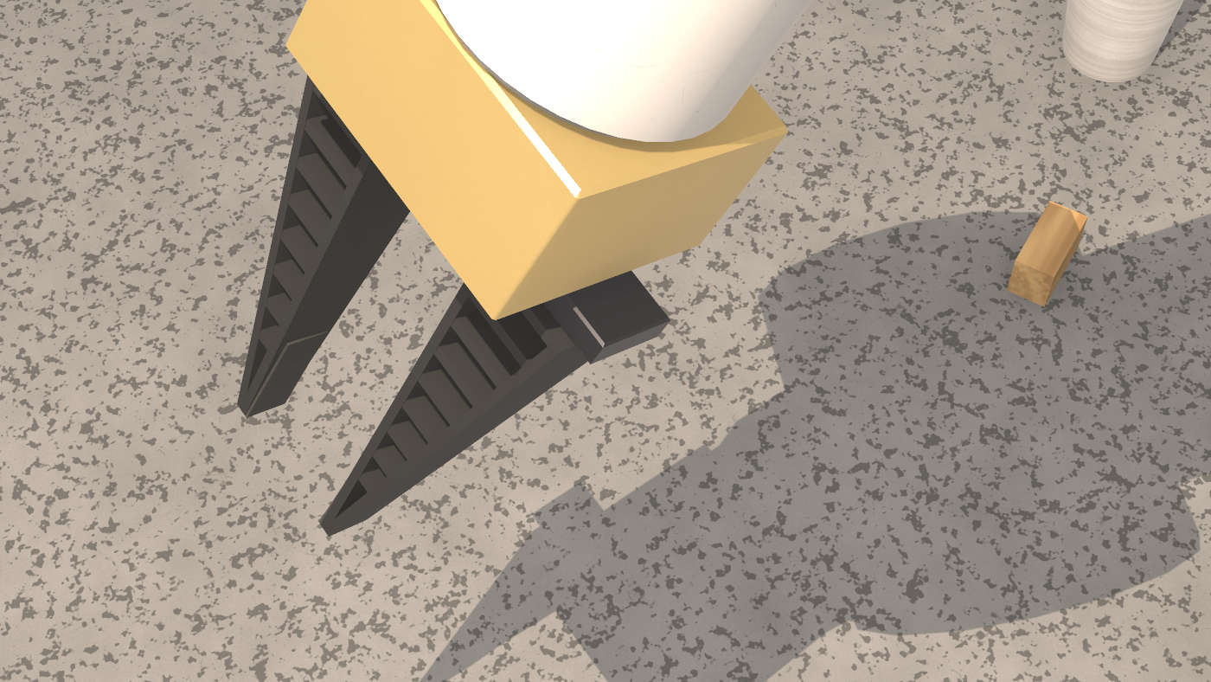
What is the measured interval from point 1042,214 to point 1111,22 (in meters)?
0.111

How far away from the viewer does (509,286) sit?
306 mm

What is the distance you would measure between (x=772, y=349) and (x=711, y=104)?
54.3 cm

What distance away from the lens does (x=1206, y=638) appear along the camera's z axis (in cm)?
75.6

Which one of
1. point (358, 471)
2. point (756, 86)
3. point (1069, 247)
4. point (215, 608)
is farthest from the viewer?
point (756, 86)

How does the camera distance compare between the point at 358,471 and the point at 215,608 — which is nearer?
the point at 358,471

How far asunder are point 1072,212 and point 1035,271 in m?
0.039

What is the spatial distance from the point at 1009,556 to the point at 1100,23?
0.918 feet

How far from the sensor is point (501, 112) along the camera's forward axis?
11.66 inches

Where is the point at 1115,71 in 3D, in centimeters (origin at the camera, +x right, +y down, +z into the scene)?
(25.5, -13.5, 91.8)

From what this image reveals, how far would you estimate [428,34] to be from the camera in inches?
11.92

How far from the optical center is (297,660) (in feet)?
2.482

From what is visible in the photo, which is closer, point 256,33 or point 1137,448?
point 1137,448

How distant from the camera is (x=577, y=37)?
0.283 meters

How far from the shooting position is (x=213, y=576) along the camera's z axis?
778 mm

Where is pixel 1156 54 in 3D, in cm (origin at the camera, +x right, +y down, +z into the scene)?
(27.7, -14.4, 92.3)

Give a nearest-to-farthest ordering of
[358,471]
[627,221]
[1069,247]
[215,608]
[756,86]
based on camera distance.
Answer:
[627,221] < [358,471] < [215,608] < [1069,247] < [756,86]

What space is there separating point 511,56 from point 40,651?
0.548m

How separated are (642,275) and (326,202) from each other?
0.506 meters

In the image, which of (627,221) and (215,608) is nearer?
(627,221)

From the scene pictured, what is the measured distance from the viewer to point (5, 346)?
846 mm

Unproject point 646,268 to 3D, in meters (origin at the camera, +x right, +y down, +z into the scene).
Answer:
(0.019, -0.034, 0.865)

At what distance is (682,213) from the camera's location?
32.8cm
